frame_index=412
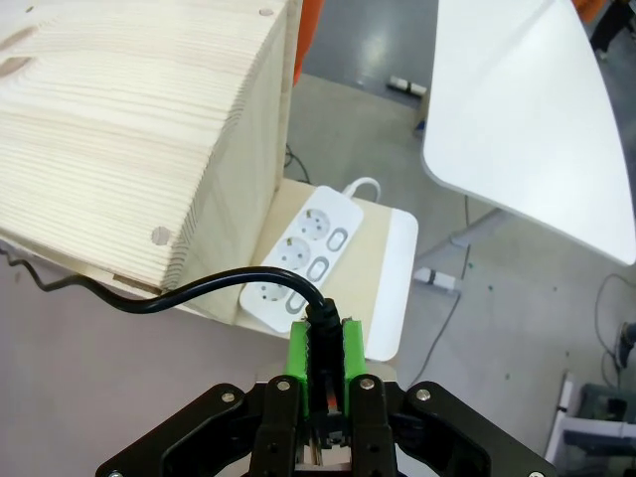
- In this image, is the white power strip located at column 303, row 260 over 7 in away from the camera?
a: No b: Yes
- b
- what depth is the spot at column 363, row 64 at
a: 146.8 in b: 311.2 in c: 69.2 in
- c
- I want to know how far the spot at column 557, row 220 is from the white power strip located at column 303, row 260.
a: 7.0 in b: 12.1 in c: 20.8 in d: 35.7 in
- c
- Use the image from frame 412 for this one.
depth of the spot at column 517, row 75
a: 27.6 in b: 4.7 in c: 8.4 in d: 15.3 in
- a
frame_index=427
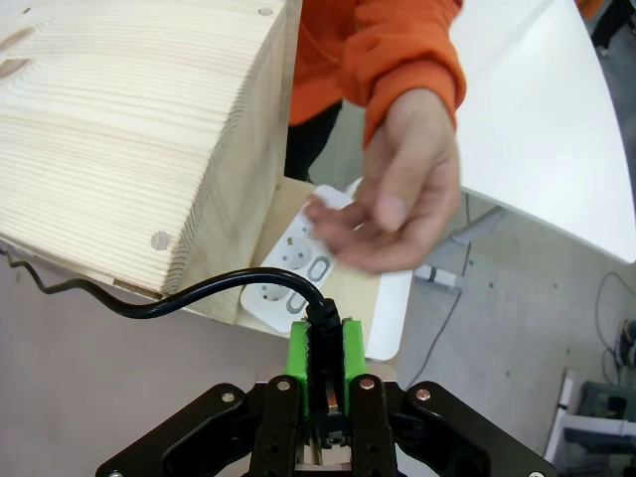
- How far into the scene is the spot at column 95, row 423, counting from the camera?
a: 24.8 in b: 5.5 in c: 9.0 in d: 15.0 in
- d
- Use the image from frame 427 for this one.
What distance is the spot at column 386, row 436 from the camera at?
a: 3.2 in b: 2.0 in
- a
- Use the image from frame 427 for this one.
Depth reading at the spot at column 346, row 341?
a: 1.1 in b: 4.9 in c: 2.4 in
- b
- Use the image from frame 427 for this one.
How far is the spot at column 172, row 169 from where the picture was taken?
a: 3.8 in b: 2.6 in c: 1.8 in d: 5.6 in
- d
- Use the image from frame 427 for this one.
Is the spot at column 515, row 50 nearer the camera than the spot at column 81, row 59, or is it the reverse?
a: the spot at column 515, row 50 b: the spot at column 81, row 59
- b
